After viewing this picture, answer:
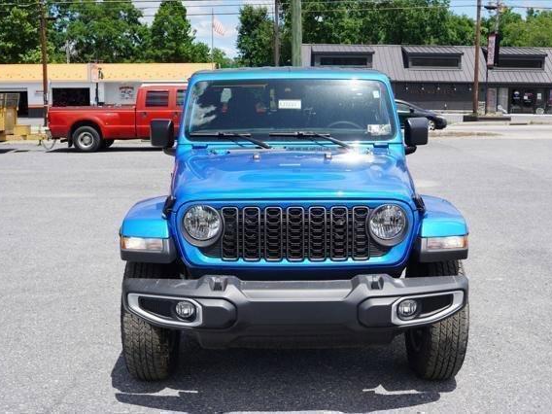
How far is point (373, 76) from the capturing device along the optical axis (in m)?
5.47

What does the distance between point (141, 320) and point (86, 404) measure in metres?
0.57

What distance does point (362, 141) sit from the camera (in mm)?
5122

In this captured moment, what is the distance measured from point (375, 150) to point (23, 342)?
2766 mm

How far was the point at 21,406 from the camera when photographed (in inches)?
164

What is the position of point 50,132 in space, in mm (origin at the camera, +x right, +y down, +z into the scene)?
(-6552, -2156, 21953)

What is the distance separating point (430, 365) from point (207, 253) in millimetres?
1436

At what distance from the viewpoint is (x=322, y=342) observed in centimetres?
391

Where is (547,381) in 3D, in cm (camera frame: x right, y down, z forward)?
(162, 104, 449)

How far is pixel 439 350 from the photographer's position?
4212 mm

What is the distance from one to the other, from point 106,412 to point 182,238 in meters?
1.03

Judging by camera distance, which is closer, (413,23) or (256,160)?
(256,160)

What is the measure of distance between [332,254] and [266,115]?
1.59 m

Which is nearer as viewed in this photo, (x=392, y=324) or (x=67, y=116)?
(x=392, y=324)

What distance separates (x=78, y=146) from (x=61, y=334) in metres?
17.2

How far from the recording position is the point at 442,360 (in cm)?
424

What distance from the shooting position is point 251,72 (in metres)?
5.51

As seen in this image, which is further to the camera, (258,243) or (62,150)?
(62,150)

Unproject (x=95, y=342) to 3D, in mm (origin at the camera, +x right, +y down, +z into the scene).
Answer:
(-1254, 943, 5261)

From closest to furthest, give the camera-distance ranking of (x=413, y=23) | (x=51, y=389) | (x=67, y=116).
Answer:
1. (x=51, y=389)
2. (x=67, y=116)
3. (x=413, y=23)

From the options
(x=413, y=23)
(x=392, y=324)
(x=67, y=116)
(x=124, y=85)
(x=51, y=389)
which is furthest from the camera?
(x=413, y=23)

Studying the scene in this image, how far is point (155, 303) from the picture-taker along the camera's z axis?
392 centimetres

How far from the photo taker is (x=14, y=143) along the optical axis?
27487mm
